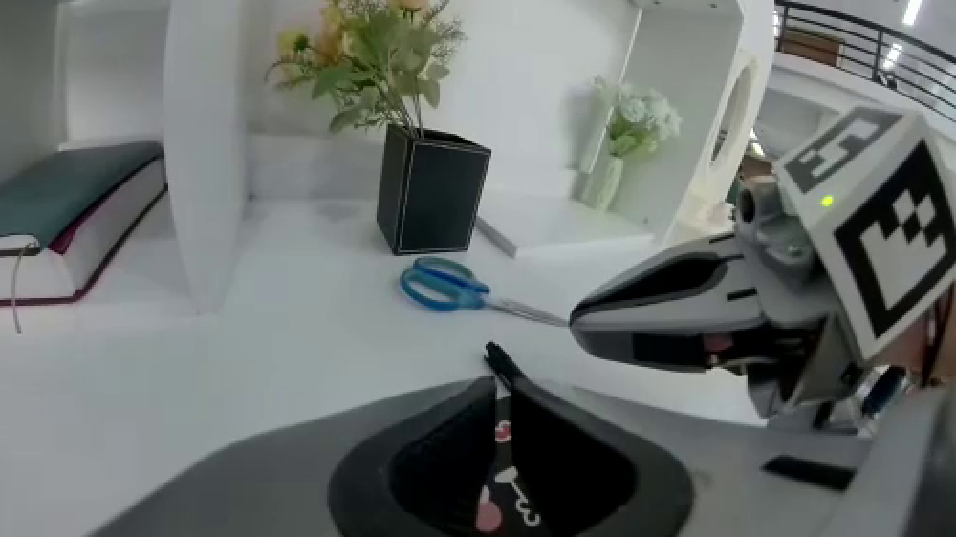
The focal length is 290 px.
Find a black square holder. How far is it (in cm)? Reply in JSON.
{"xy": [433, 174], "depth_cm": 26.1}
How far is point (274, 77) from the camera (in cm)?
25.0
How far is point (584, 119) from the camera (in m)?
0.62
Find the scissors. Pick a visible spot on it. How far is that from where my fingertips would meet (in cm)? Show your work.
Where the fingertips would meet: at (522, 369), depth ≈ 11.0 cm
Scissors: at (457, 289), depth ≈ 24.3 cm
Forward = object depth − fingertip depth = 24.3 − 11.0 = 13.3 cm
Right of the fingertips ≈ -4.6 cm
Down from the fingertips ≈ -0.8 cm
Total distance = √(forward² + right² + down²) = √(13.3² + (-4.6)² + (-0.8)²) = 14.1 cm
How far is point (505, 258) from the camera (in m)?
0.34
